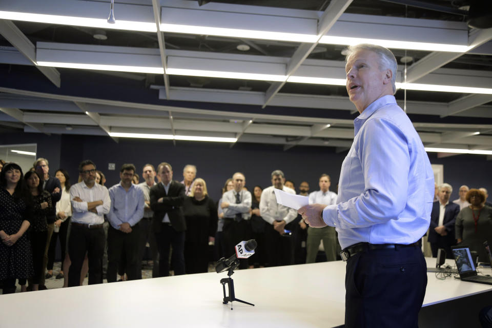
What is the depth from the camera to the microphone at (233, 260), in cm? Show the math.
Edge pixels: (217, 273), (255, 239)
True span across the line of sight ≈ 23.3 cm
Span in the image = √((255 - 217)² + (273 - 239)²) = 51 px
Focal length ≈ 400 px
Distance = focal length · true span / span in the image = 400 · 23.3 / 51 = 182.7 cm
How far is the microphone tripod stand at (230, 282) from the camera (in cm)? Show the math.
Edge pixels: (221, 258), (254, 306)
True span across the line of sight ≈ 26.6 cm
Span in the image = √((254 - 221)² + (306 - 258)²) = 58 px
Distance = focal length · true span / span in the image = 400 · 26.6 / 58 = 183.4 cm
